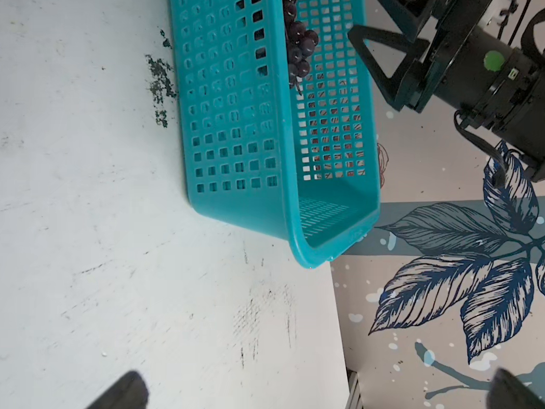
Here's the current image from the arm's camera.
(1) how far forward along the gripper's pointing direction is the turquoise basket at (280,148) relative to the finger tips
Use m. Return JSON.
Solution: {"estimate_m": 0.124}
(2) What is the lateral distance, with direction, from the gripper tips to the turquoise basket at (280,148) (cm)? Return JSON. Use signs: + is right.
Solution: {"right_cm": -1.9}
